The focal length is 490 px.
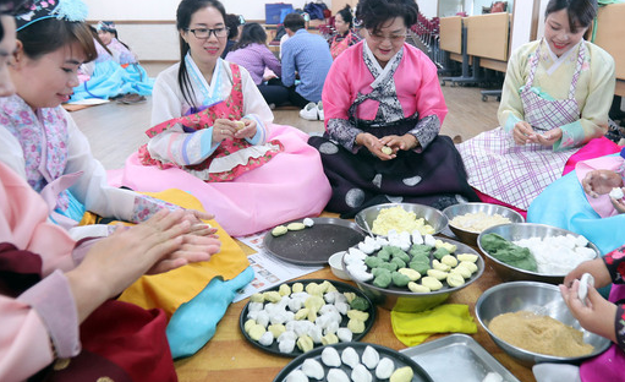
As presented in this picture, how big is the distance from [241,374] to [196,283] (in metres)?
0.32

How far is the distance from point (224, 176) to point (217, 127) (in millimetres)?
254

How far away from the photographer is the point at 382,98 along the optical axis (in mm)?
2384

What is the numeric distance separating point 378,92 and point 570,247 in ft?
3.90

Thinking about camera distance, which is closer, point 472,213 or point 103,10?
point 472,213

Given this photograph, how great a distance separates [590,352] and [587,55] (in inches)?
65.2

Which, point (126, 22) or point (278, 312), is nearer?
point (278, 312)

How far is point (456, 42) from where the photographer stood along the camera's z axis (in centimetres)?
765

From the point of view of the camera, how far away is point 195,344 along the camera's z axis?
139 centimetres

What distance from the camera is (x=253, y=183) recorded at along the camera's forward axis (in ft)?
7.50

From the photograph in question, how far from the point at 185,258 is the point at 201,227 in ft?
1.06

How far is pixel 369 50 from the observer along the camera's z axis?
2.33 m

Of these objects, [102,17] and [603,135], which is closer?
[603,135]

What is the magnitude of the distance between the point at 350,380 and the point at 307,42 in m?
4.52

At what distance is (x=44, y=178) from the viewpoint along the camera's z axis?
1553mm

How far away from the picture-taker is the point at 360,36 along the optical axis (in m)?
5.23

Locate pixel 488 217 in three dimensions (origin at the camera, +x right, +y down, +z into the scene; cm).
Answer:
(74, 11, 199)

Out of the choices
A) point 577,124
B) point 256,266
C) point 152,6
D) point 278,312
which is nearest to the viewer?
point 278,312

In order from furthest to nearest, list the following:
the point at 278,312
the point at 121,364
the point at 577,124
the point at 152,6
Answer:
the point at 152,6 → the point at 577,124 → the point at 278,312 → the point at 121,364

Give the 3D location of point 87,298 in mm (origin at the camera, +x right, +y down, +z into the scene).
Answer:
(-379, 184, 878)

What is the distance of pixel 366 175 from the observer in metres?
2.36

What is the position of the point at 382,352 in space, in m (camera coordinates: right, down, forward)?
(0.17, 0.39, 1.17)

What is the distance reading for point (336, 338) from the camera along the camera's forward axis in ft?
4.30
